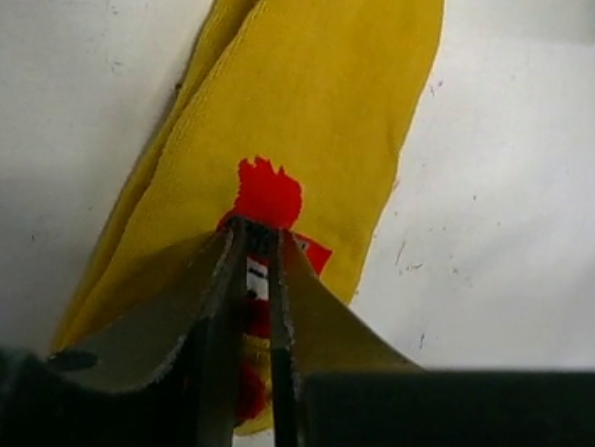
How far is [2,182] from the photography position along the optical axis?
10.8 cm

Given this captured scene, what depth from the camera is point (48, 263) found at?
0.119 meters

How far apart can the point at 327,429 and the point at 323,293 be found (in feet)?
0.207

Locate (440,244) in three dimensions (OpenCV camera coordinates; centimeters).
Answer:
(5.6, 0.8, 26.3)

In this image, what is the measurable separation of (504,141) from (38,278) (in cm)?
23.0

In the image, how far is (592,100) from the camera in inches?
16.00

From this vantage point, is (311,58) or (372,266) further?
(372,266)

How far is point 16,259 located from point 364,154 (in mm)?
97

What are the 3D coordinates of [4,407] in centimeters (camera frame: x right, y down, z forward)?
(-1.8, 1.1, 4.1)

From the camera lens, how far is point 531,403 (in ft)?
0.109

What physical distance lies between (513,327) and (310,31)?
0.272m

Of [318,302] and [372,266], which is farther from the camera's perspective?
[372,266]

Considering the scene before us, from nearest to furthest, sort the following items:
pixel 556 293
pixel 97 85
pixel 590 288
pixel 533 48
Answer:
pixel 97 85 < pixel 533 48 < pixel 556 293 < pixel 590 288

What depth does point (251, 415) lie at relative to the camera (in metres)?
0.150

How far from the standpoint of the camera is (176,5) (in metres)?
0.127

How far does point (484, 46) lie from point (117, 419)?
0.761 ft

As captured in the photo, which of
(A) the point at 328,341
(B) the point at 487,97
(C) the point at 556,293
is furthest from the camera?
(C) the point at 556,293

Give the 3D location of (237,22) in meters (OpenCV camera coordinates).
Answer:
(-0.013, -0.043, 0.138)

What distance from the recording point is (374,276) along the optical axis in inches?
8.87

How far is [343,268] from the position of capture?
18.6 centimetres

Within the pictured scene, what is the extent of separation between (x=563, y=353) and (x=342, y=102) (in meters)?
0.400

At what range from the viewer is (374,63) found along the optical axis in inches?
6.88

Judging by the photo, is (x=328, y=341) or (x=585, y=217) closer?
(x=328, y=341)
